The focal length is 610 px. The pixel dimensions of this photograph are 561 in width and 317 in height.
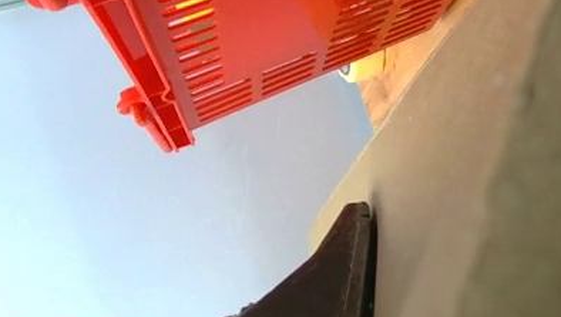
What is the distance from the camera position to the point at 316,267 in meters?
0.10

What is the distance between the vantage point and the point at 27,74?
86.5cm

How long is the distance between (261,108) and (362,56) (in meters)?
0.40

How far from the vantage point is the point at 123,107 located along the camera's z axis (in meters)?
0.35

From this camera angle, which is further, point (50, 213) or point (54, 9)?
point (50, 213)

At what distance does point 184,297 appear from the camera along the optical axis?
2.720 feet

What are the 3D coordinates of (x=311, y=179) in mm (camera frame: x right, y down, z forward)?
(46, 29, 854)

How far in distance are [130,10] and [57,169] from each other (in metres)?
0.64

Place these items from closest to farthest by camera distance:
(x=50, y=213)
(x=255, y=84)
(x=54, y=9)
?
(x=54, y=9) < (x=255, y=84) < (x=50, y=213)

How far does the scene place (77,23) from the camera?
2.876ft

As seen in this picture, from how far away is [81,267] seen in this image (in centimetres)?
83.1

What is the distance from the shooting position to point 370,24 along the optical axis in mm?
417

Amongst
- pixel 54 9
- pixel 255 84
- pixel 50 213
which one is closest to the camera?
pixel 54 9

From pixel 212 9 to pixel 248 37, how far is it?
0.05m

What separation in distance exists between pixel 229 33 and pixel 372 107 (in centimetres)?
48.0

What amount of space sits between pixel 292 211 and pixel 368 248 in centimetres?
73.8

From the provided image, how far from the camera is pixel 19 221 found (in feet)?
2.75

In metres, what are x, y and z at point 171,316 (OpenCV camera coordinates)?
(-0.136, 0.204, 0.825)

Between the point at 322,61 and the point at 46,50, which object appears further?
the point at 46,50

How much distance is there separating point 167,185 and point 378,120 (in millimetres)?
294

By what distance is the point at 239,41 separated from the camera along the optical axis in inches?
13.87

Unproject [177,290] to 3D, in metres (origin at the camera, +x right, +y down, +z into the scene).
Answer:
(-0.129, 0.172, 0.830)
